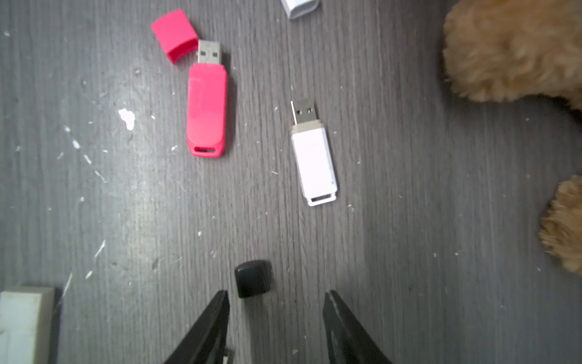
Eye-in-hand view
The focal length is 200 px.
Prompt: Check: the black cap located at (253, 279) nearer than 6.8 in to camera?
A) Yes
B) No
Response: A

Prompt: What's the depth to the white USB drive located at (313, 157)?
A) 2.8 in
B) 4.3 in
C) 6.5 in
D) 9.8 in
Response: B

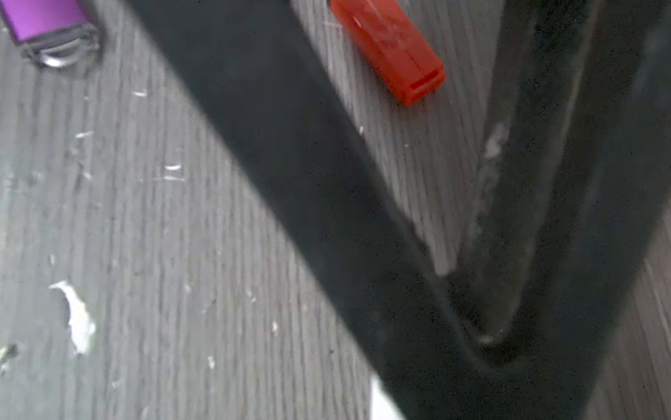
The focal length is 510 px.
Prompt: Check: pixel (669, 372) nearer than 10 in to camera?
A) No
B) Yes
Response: B

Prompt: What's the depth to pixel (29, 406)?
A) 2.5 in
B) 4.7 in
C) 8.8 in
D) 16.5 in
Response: B

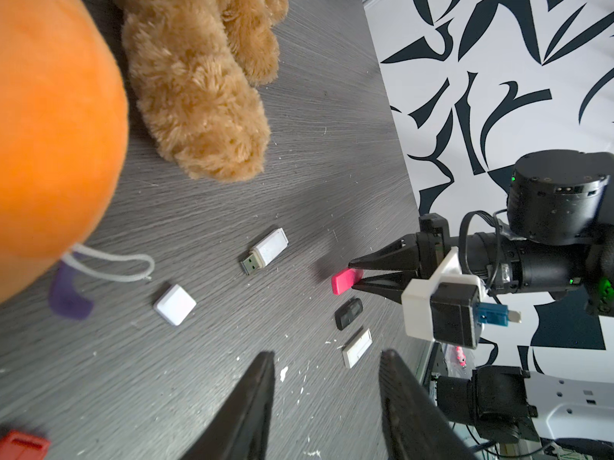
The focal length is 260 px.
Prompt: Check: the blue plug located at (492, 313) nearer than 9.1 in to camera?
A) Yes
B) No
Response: A

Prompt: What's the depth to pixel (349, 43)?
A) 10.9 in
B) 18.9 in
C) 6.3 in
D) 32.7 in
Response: B

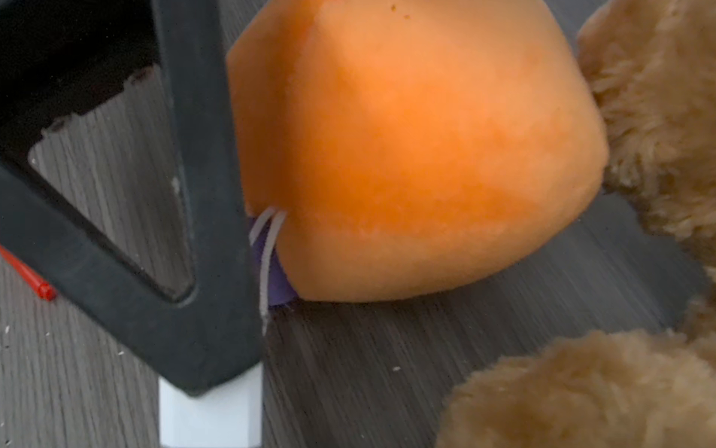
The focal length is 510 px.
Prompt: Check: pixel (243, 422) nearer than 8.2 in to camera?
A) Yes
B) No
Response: A

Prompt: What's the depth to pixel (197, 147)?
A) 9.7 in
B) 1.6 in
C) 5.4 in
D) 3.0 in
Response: D

